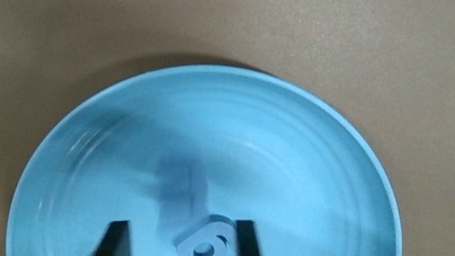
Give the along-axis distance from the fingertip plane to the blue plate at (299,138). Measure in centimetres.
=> 6.0 cm from the fingertips.
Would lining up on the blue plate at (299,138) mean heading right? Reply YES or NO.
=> YES.
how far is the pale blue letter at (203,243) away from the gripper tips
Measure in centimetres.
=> About 7.6 cm straight-line.
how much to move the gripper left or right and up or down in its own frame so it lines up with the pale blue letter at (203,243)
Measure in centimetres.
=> Move the gripper 0.7 cm to the right and 3.5 cm down.
